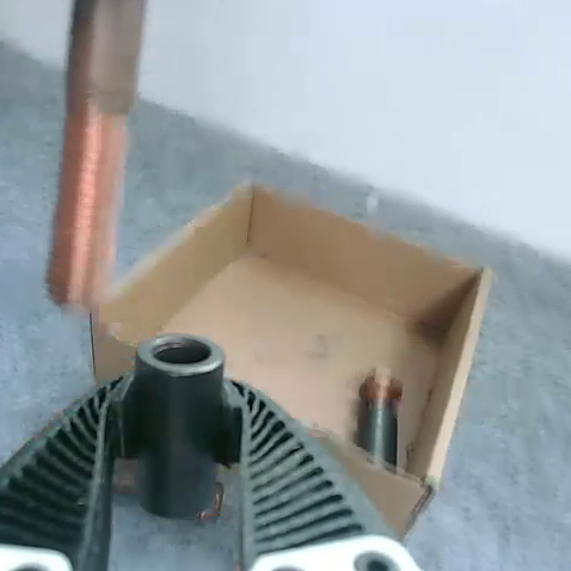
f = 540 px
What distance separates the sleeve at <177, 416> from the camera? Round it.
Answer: 0.11 metres
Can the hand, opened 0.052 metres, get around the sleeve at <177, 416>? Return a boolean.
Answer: true
